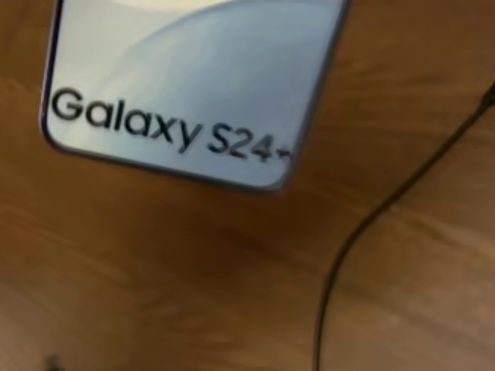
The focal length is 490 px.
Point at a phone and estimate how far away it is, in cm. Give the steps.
Position in the image: (194, 35)
Opposite edges: (53, 30), (323, 75)
Apparent size = √((323 − 53)² + (75 − 30)²) = 274 px
Actual size ≈ 6.9 cm
Distance = focal length × actual size ÷ apparent size = 490 × 6.9 ÷ 274 = 12.3 cm
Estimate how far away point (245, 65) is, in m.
0.126
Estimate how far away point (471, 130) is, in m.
0.386
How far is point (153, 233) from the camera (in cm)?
52.5
